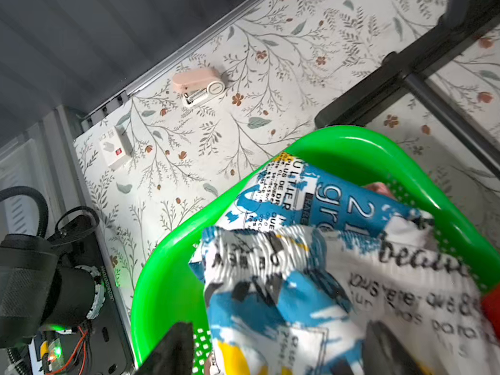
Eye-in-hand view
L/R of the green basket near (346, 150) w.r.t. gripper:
right
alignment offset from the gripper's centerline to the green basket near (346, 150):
right: 6 cm / down: 4 cm
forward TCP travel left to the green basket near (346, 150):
20 cm
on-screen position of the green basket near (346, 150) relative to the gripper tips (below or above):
above
